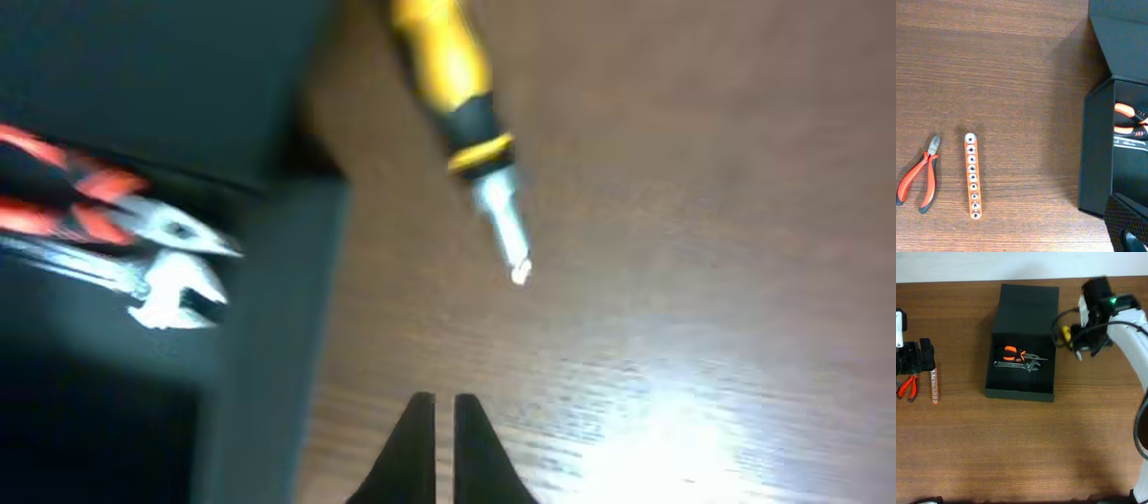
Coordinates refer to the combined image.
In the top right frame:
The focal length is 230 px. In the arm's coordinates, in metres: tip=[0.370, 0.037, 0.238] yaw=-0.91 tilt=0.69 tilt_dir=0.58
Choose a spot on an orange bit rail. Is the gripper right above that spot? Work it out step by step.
Orange bit rail: pixel (971, 176)
Spot straight below the gripper: (987, 187)
Offset right in the picture ~ -0.023 m
Offset up in the picture ~ 0.016 m
Picture right, in the arm's axes = (cos(yaw), sin(yaw)) = (cos(-0.91), sin(-0.91)) = (0.614, -0.790)
Picture up, in the arm's axes = (-sin(yaw), cos(yaw)) = (0.790, 0.614)
Move = offset right * picture right + offset up * picture up = -0.023 * (0.614, -0.790) + 0.016 * (0.790, 0.614) = (-0.001, 0.028) m
Goal = tip + move = (0.370, 0.037) + (-0.001, 0.028) = (0.369, 0.065) m
Length of the move = sqrt((-0.001)**2 + 0.028**2) = 0.028 m
Lined up (within 0.02 m)? 0.028 >= 0.02, so no
